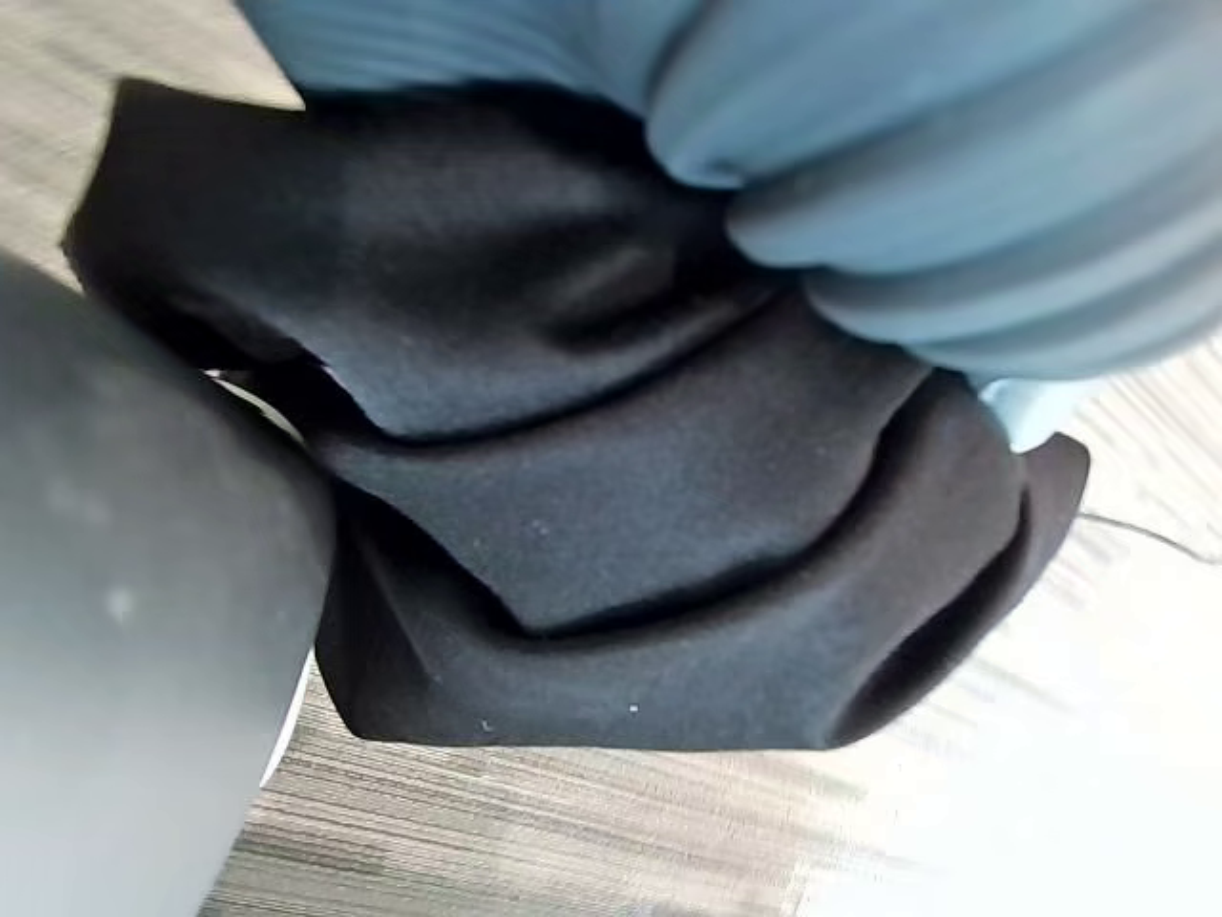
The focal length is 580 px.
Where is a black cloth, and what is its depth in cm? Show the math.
Position in the image: (655, 511)
Edges: (571, 744), (581, 101)
Apparent size = √((581 − 571)² + (744 − 101)²) = 643 px
Real size ≈ 8.6 cm
Depth = focal length × real size ÷ apparent size = 580 × 8.6 ÷ 643 = 7.8 cm
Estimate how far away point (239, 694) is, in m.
0.072
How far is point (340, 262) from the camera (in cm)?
6.6
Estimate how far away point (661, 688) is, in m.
0.081
